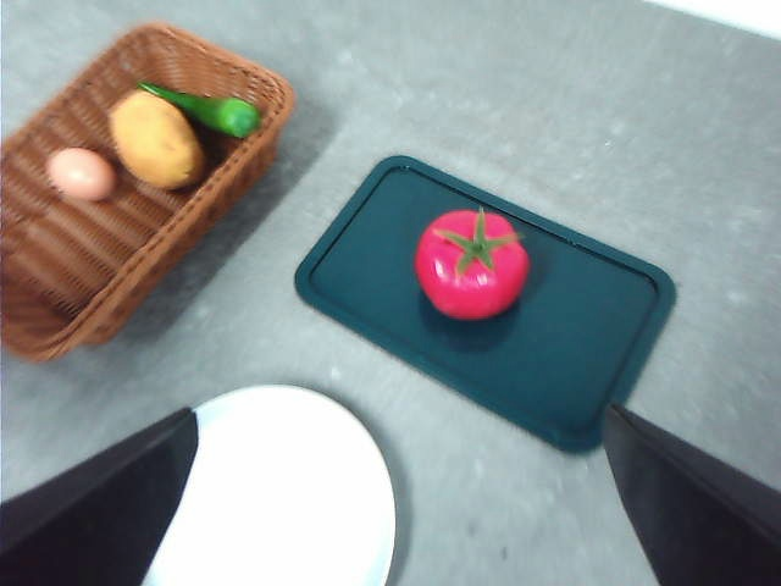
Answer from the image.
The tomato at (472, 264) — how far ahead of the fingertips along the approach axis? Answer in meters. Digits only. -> 0.246
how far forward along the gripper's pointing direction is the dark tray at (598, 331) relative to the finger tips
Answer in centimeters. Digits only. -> 26.6
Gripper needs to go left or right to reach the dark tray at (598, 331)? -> right
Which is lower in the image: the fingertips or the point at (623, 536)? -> the point at (623, 536)
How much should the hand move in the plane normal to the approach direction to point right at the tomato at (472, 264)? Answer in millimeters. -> right by 48 and down by 44
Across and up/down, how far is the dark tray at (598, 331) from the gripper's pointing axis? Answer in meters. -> right by 0.147 and down by 0.103
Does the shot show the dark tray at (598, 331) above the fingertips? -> yes
